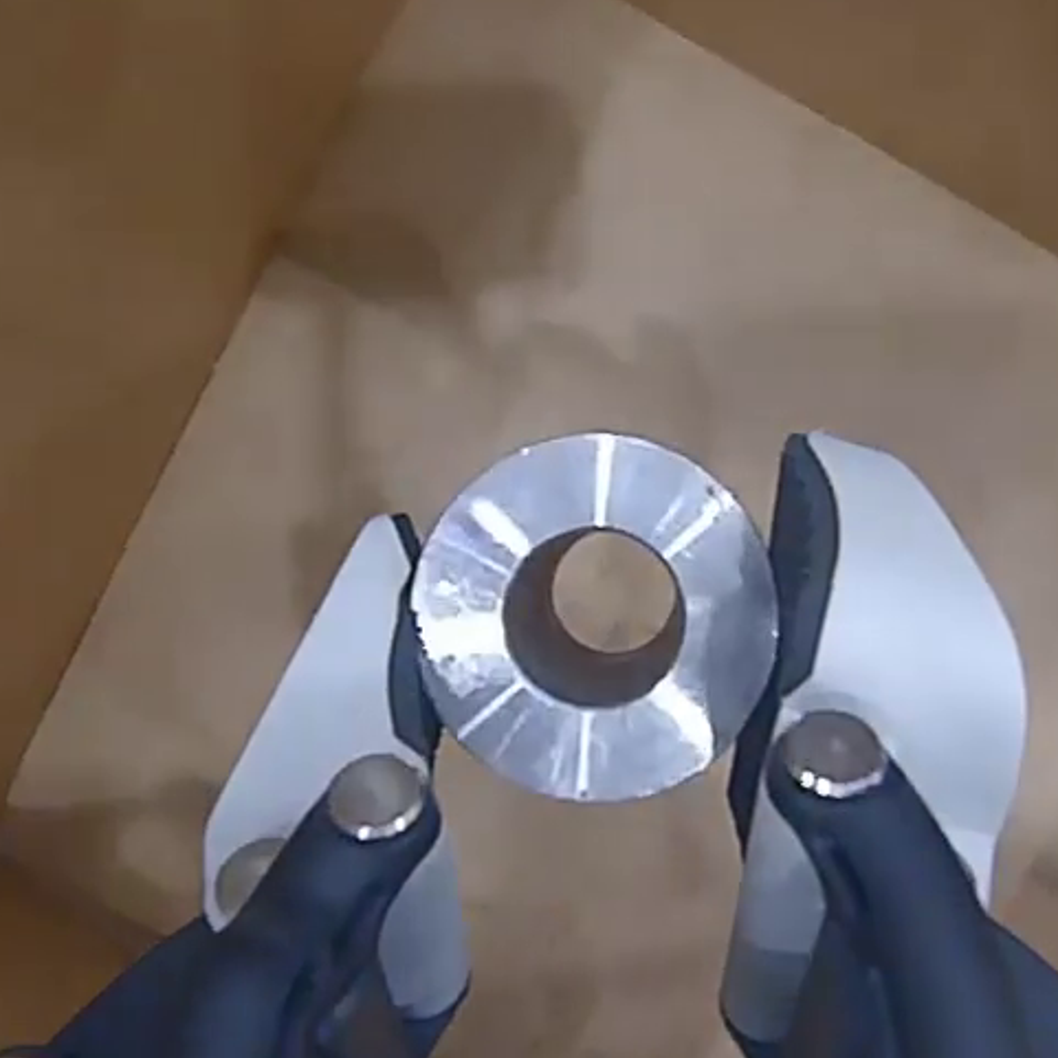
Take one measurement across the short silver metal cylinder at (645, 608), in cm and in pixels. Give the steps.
True size: about 3.6 cm
Edges: (424, 650), (774, 585)
Size in pixels = sqrt((774 - 424)^2 + (650 - 585)^2) = 356 px
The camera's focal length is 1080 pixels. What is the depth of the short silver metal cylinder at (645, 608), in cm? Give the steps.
Distance = focal length * true size / size in pixels = 1080 * 3.6 / 356 = 10.9 cm
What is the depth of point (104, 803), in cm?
23.2
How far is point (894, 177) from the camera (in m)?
0.224
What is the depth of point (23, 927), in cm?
22.0
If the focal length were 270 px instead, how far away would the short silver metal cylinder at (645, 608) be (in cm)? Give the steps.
Distance = focal length * true size / size in pixels = 270 * 3.6 / 356 = 2.7 cm
